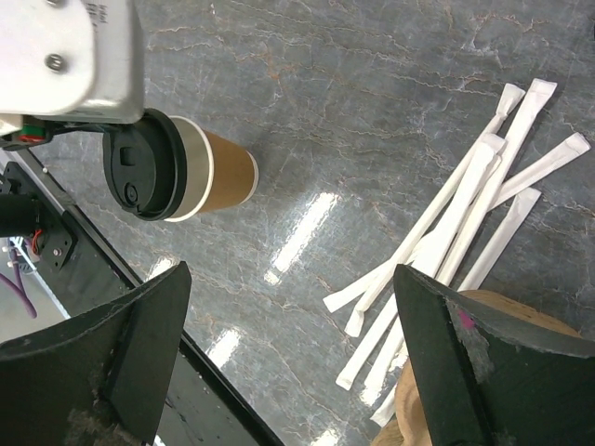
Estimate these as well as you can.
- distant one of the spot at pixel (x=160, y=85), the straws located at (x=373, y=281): The spot at pixel (x=160, y=85).
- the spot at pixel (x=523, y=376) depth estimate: 0.066 meters.
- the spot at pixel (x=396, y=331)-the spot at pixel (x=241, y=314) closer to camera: The spot at pixel (x=396, y=331).
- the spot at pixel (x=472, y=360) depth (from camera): 0.085 meters.
